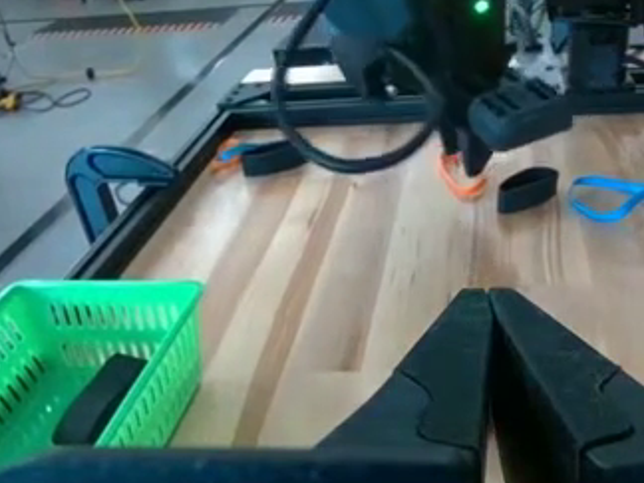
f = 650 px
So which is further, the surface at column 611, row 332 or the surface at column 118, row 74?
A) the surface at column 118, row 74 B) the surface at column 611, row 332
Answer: A
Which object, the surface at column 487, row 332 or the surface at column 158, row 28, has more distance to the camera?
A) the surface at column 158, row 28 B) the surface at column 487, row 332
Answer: A
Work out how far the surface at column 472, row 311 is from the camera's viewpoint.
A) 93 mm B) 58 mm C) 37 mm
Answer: A
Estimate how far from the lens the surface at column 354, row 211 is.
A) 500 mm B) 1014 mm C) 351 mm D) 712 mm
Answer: A
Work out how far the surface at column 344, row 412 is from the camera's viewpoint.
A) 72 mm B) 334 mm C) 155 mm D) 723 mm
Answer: B
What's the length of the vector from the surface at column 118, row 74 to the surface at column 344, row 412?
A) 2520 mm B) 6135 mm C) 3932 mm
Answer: C
